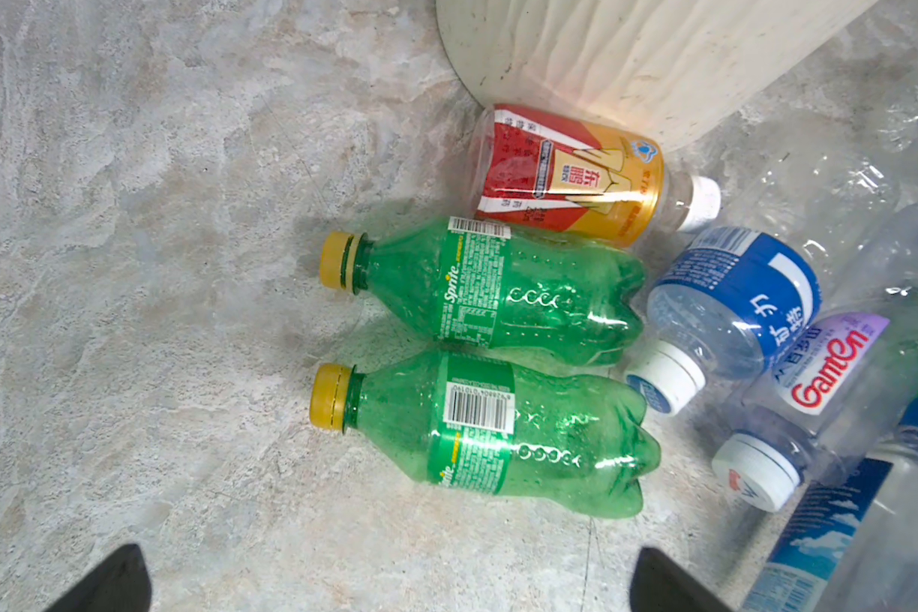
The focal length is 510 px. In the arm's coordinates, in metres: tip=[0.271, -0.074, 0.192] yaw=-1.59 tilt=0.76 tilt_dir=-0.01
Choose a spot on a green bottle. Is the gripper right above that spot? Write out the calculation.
Green bottle: at (490, 427)
Going straight down, the gripper lands at: (388, 486)
Offset right in the picture: about 0.045 m
Offset up in the picture: about 0.027 m
Picture right, in the arm's axes = (cos(yaw), sin(yaw)) = (cos(-1.59), sin(-1.59)) = (-0.019, -1.000)
Picture up, in the arm's axes = (-sin(yaw), cos(yaw)) = (1.000, -0.019)
Move = offset right * picture right + offset up * picture up = 0.045 * (-0.019, -1.000) + 0.027 * (1.000, -0.019) = (0.026, -0.046) m
Goal = tip + move = (0.271, -0.074) + (0.026, -0.046) = (0.297, -0.120) m
Distance to move = sqrt(0.026^2 + (-0.046)^2) = 0.053 m
Lined up (within 0.02 m)? 0.053 >= 0.02, so no
